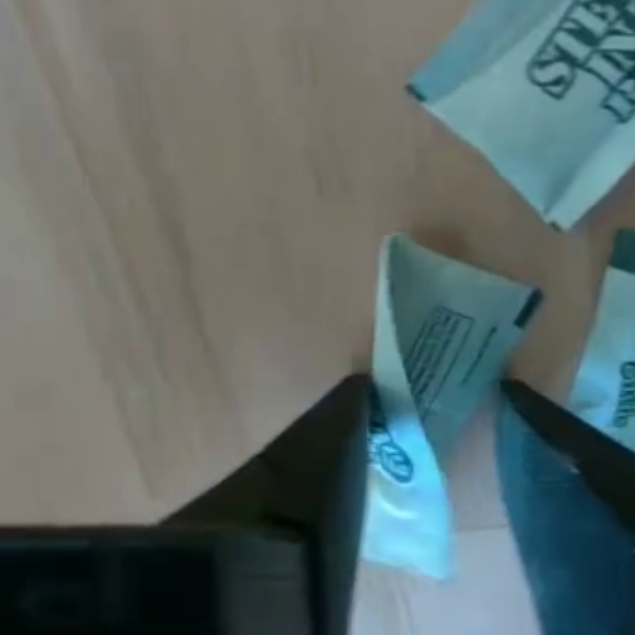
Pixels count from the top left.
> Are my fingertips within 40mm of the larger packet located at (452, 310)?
Yes.
